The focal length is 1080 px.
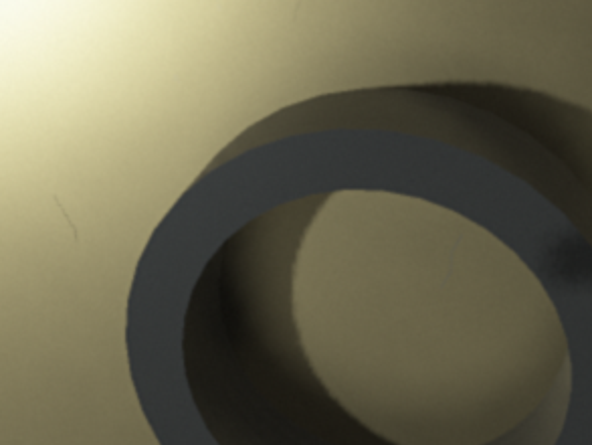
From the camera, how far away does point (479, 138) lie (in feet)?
0.63

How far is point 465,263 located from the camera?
0.723 ft

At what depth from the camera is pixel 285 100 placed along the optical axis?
0.705ft

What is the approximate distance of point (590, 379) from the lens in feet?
0.65

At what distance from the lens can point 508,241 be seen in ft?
0.62

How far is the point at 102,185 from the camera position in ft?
0.76
